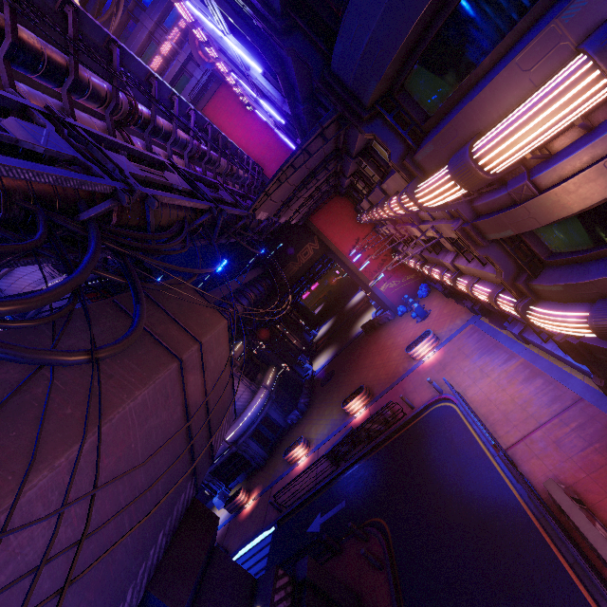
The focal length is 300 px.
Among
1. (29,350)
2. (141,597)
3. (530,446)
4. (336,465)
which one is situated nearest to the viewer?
(29,350)

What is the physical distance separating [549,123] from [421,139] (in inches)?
126

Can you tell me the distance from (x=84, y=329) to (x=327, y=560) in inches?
562

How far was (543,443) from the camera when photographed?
10.4m

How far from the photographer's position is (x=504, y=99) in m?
5.47

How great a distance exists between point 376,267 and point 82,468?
86.6 feet

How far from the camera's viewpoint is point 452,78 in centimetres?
631

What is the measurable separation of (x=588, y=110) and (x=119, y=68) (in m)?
11.4

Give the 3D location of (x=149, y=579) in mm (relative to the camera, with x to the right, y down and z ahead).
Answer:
(-3890, 6954, 7660)

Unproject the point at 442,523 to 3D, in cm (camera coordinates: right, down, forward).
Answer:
(517, 817, 1129)

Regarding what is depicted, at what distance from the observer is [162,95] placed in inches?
460

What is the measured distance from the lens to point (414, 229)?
13617mm

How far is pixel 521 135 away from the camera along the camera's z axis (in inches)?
203

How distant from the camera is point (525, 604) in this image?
7992 mm

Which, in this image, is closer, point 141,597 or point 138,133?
point 141,597

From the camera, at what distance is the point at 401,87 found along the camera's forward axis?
7316mm

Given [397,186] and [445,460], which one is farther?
[445,460]

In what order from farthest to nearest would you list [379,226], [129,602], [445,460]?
[379,226] > [445,460] > [129,602]

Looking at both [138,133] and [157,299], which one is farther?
[138,133]

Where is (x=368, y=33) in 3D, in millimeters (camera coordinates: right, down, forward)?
(1298, -5390, 6062)

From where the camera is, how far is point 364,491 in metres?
15.6

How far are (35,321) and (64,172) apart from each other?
2699 mm

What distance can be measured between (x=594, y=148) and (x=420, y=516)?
43.2 feet
